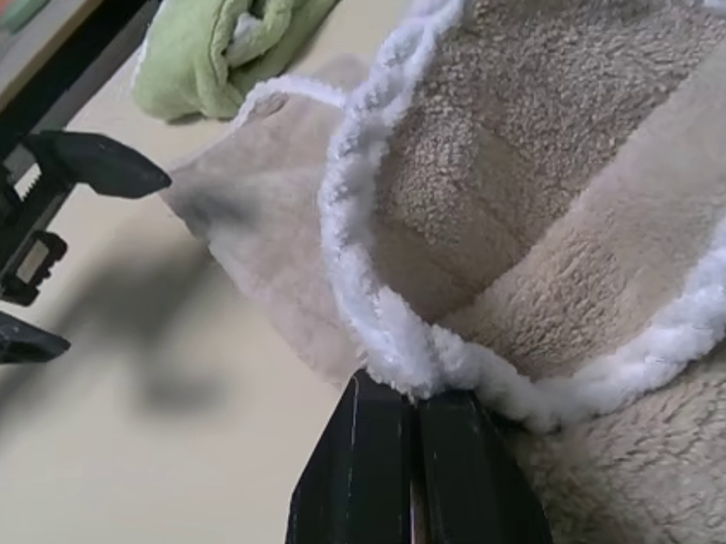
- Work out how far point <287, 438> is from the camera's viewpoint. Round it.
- 23 centimetres
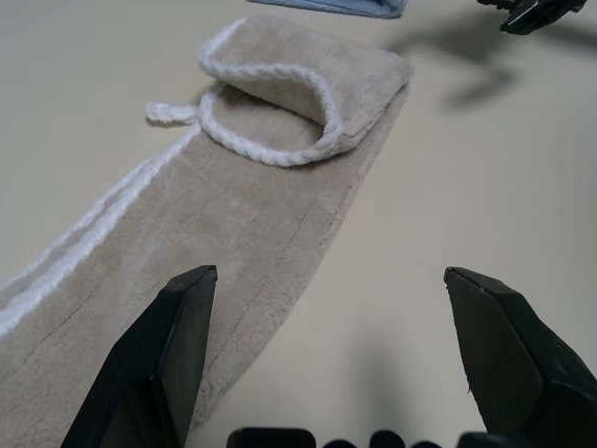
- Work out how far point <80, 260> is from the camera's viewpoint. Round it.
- 20 centimetres
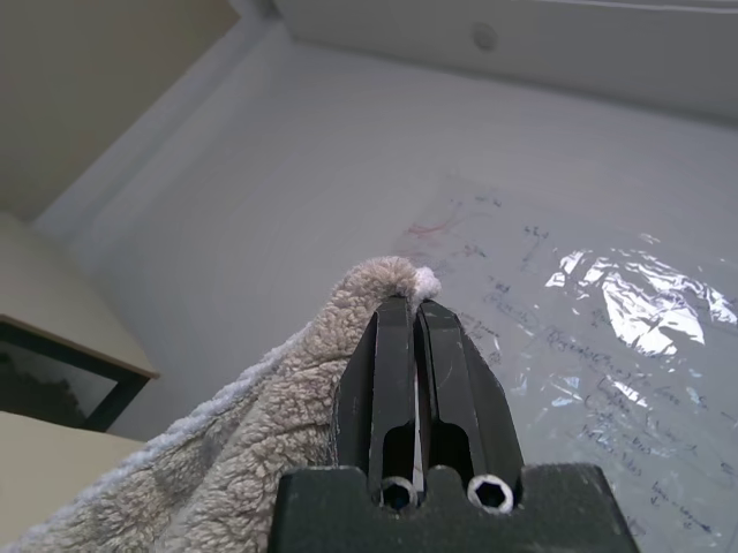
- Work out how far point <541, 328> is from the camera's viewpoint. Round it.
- 112 centimetres
